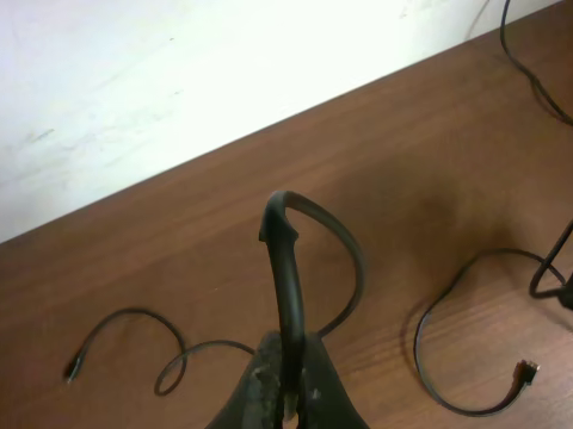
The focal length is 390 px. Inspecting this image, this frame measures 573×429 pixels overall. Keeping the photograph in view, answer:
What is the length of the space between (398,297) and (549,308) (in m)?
0.194

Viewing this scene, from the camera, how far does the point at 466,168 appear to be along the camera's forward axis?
0.587 meters

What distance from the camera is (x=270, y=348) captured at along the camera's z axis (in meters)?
0.081

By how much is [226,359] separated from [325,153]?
35.0 centimetres

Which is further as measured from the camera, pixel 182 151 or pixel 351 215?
pixel 182 151

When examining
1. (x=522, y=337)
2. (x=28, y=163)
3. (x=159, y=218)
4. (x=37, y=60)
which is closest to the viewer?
(x=37, y=60)

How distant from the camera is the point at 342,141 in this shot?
0.642 meters

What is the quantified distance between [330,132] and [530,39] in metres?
0.398

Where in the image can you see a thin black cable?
(288, 283)

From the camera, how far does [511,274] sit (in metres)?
0.513

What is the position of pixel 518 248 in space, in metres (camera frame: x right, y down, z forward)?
(0.324, 0.047, 0.526)

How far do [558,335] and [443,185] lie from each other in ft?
0.817

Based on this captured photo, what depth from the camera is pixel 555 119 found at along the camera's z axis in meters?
0.596

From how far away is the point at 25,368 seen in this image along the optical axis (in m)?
0.572

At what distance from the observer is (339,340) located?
1.695ft

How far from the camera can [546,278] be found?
0.504m

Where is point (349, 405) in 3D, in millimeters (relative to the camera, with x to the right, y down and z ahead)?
(10, 31, 61)

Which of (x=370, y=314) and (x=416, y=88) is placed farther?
(x=416, y=88)
